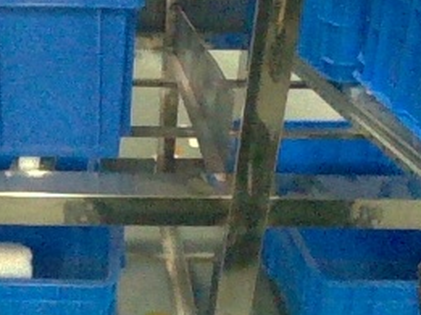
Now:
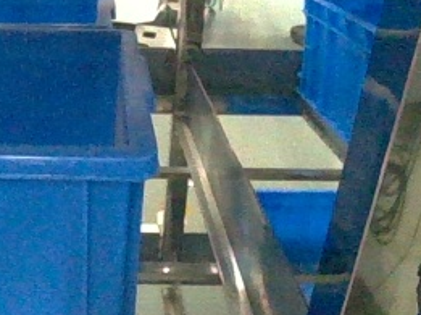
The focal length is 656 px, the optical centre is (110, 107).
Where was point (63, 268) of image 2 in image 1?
[85, 72]
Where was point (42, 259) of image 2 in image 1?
[72, 65]
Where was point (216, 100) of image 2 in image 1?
[199, 32]
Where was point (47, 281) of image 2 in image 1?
[74, 81]
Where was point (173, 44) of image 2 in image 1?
out of view
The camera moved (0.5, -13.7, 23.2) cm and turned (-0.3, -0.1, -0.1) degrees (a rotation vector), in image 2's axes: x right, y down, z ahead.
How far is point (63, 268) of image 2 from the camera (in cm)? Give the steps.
Match in image 1: (85, 72)
Lens distortion: small
Corrected for the turn = (85, 72) rotated by (0.3, 0.1, 0.1) degrees = (86, 69)
Parallax in y = 69 - 268 = -199 px
Pixels from centre = 69 - 107 = -38 px
Depth = (focal length * move down - pixels from centre * move ahead) / parallax = (656 * (-13.7) - (-38) * 23.2) / (-199) = (-8987.2 - (-881.6)) / (-199) = -8105.6 / (-199) = 40.7 cm
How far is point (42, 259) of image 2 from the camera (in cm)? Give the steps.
Match in image 1: (72, 65)
Lens distortion: small
Corrected for the turn = (72, 65) rotated by (0.3, 0.1, 0.1) degrees = (73, 61)
Parallax in y = 61 - 259 = -198 px
Pixels from centre = 61 - 107 = -46 px
Depth = (focal length * move down - pixels from centre * move ahead) / parallax = (656 * (-13.7) - (-46) * 23.2) / (-198) = (-8987.2 - (-1067.2)) / (-198) = -7920 / (-198) = 40.0 cm
